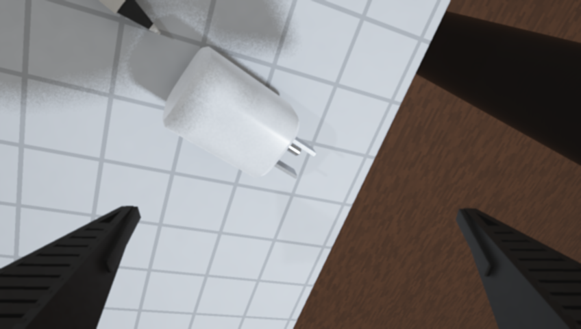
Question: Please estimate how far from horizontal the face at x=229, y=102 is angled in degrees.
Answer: approx. 9°

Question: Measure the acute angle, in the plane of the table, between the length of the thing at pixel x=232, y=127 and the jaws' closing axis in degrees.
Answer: approx. 39°

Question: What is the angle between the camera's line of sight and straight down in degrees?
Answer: approx. 31°

